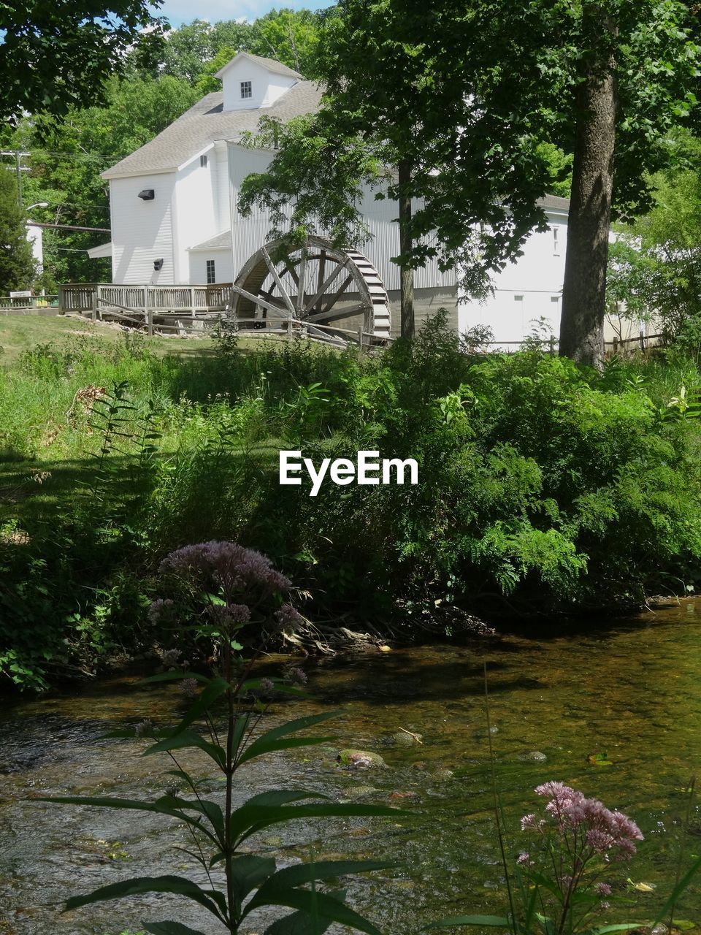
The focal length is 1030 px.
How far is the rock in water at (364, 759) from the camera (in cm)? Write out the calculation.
Edge pixels: (336, 756), (384, 761)
Actual size: about 25.8 cm
Size in the image = sqrt((384 - 336)^2 + (761 - 756)^2) = 48 px
Distance = focal length * actual size / size in the image = 1030 * 25.8 / 48 = 553.6 cm
